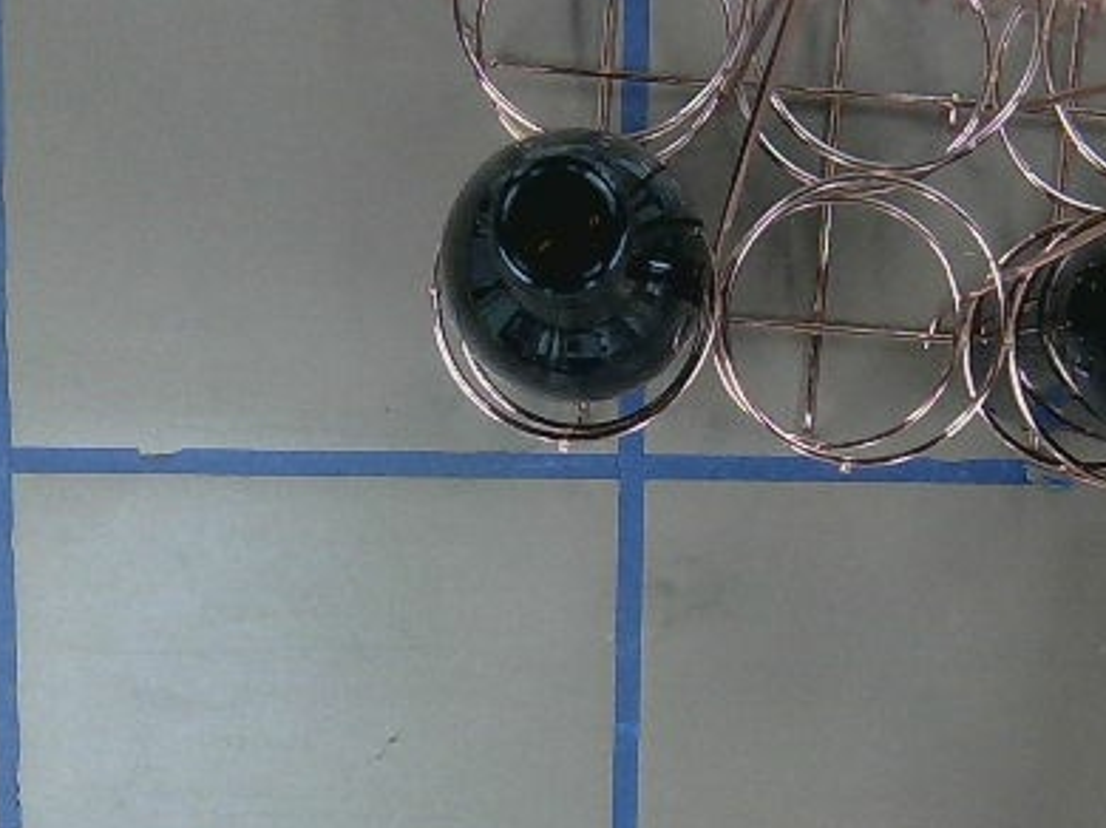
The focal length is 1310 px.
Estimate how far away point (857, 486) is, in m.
0.51
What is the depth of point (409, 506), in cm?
51.0
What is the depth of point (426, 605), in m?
0.51
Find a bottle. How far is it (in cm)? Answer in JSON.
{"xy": [574, 262], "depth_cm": 25.0}
